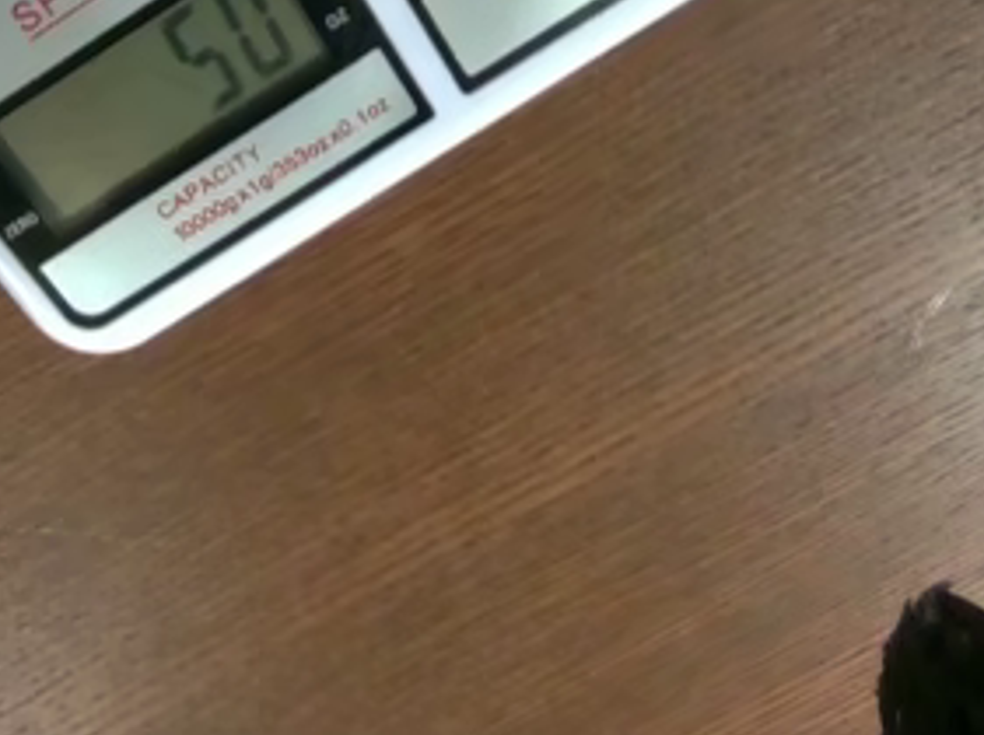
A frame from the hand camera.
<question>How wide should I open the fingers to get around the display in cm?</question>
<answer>1.9</answer>
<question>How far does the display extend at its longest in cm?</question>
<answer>5.1</answer>
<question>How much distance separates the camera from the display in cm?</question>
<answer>17.5</answer>
